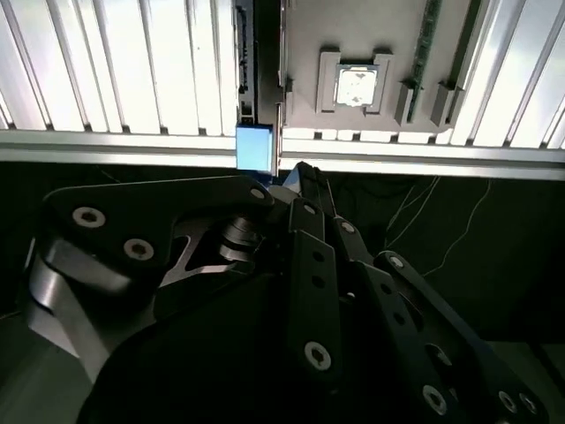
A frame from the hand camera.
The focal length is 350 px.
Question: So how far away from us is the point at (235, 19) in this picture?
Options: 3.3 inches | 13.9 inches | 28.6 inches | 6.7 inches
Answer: 6.7 inches

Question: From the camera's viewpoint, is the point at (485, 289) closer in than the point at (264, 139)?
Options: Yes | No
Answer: No

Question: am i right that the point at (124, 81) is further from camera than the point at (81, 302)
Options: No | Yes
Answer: Yes

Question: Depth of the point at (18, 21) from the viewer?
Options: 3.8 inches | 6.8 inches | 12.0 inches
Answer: 12.0 inches

